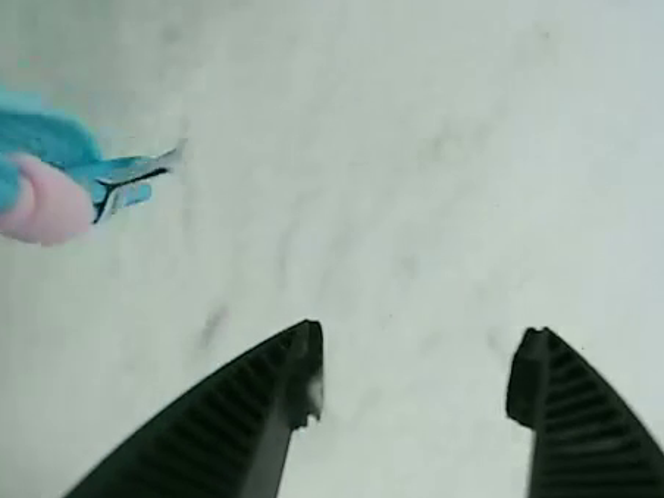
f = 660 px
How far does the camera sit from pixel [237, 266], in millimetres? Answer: 312 mm from the camera.
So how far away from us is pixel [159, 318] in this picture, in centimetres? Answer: 30.5 cm from the camera.
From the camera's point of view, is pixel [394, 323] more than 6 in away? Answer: Yes
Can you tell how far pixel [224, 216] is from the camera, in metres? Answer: 0.309 m or so.
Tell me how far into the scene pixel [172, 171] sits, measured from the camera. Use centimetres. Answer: I'd say 30.3 cm.
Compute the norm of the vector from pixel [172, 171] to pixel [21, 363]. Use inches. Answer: Roughly 4.2 in.
